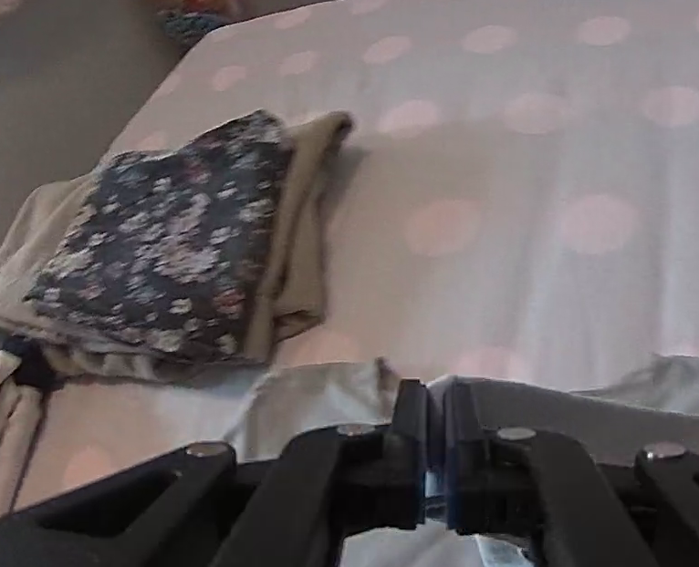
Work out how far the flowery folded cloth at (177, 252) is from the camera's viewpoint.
About 640 mm.

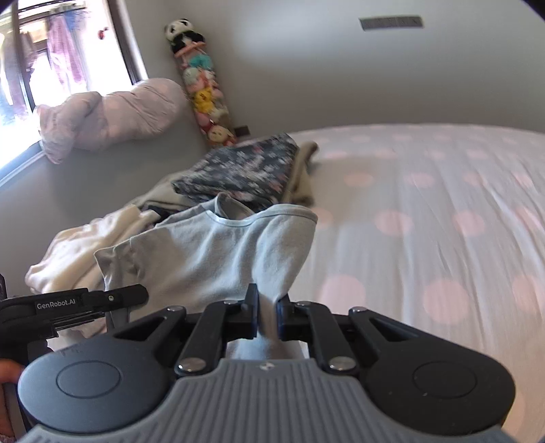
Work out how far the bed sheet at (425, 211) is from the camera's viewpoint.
About 399 mm.

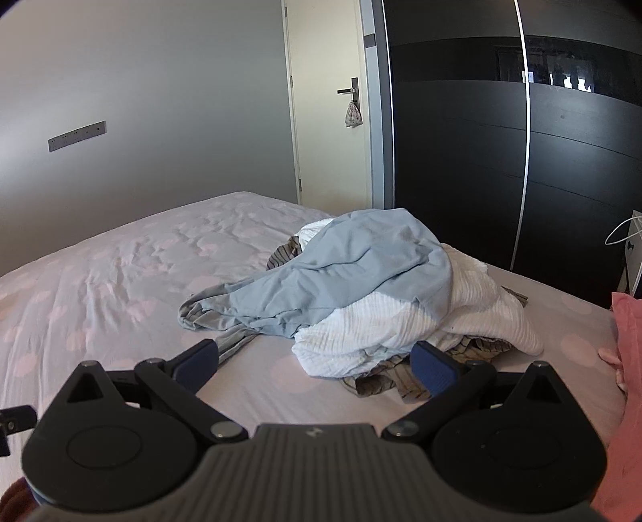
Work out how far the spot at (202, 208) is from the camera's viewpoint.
About 1170 mm.

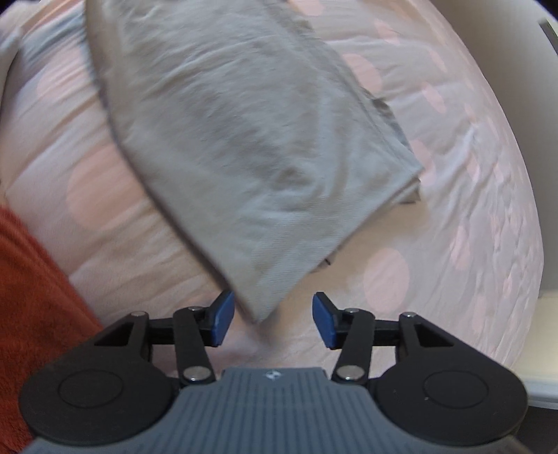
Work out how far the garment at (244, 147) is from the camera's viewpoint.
About 217 mm.

